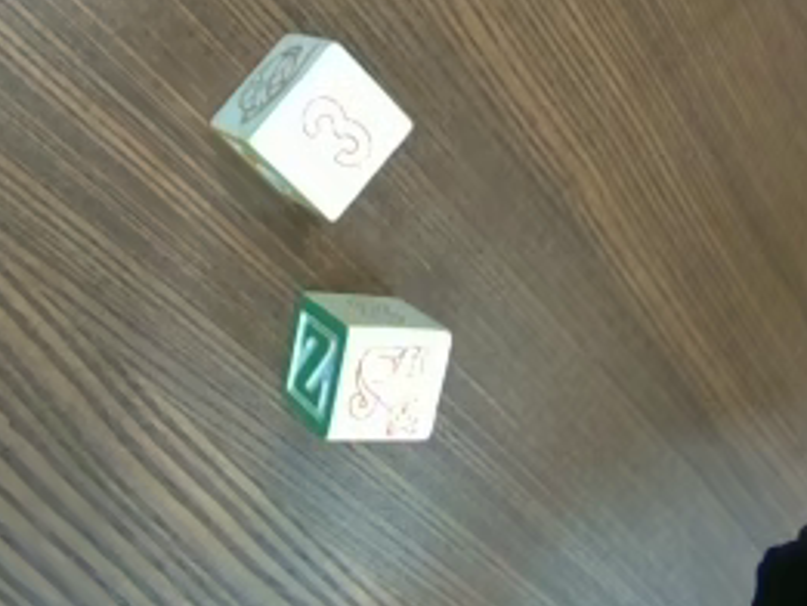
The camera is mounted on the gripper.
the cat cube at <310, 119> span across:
36 millimetres
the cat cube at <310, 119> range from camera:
223 millimetres
